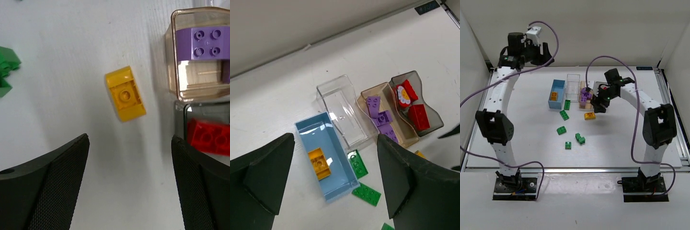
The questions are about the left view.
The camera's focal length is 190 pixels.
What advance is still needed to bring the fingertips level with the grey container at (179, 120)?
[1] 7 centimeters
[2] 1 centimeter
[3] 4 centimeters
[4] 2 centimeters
1

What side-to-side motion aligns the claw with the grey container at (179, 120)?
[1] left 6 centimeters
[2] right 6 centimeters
2

